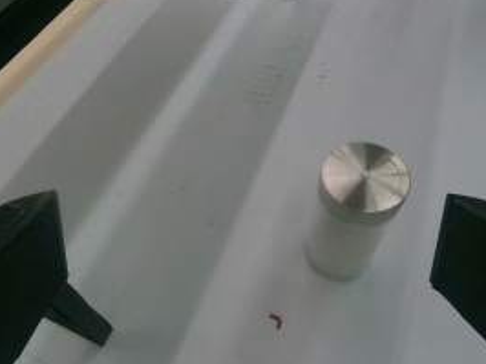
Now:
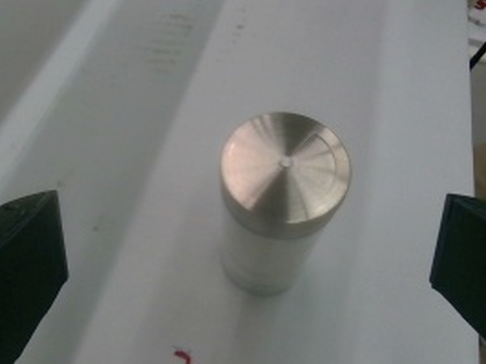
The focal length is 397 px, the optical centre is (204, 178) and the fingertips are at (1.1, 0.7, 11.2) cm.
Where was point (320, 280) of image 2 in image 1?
[384, 274]
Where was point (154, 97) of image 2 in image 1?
[252, 129]
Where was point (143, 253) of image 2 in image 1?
[246, 242]
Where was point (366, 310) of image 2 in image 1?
[418, 298]
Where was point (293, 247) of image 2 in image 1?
[367, 234]
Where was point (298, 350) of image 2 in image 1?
[365, 323]
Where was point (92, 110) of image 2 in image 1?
[204, 137]
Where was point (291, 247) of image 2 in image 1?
[366, 234]
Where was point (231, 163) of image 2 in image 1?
[329, 168]
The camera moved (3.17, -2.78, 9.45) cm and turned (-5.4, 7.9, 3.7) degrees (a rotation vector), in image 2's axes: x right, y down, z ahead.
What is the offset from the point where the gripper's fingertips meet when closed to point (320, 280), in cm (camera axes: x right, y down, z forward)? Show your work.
Same point in image 1: (384, 274)
Lens distortion: small
Corrected for the turn = (384, 274) rotated by (5.4, -7.9, -3.7) degrees = (323, 222)
Parallax in y = 222 - 280 = -58 px
Pixels from centre = 222 - 178 = 44 px
Depth = (focal length * move down - pixels from centre * move ahead) / parallax = (397 * (-2.78) - 44 * 9.45) / (-58) = (-1103.66 - 415.8) / (-58) = -1519.46 / (-58) = 26.2 cm
Right of the camera = (x - centre x) * depth / focal length = (320 - 204) * 26.2 / 397 = 7.7 cm
Down from the camera = (y - centre y) * depth / focal length = (280 - 178) * 26.2 / 397 = 6.7 cm
From the fingertips = (right, down, depth) - fingertips = (7.7, 6.7, 26.2) - (1.1, 0.7, 11.2) = (6.6, 6.0, 15.0) cm
Between the fingers? no
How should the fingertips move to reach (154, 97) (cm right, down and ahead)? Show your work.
Same point in image 1: (252, 129)
Lens distortion: small
Corrected for the turn = (252, 129) rotated by (5.4, -7.9, -3.7) degrees = (193, 90)
Parallax in x = 193 - 154 = 39 px
Pixels from centre = 193 - 204 = -11 px
Depth = (focal length * move right - pixels from centre * move ahead) / parallax = (397 * 3.17 - (-11) * 9.45) / 39 = (1258.49 - (-103.95)) / 39 = 1362.44 / 39 = 34.9 cm
Right of the camera = (x - centre x) * depth / focal length = (154 - 204) * 34.9 / 397 = -4.4 cm
Down from the camera = (y - centre y) * depth / focal length = (97 - 178) * 34.9 / 397 = -7.1 cm
From the fingertips = (right, down, depth) - fingertips = (-4.4, -7.1, 34.9) - (1.1, 0.7, 11.2) = (-5.5, -7.8, 23.7) cm
Between the fingers? no
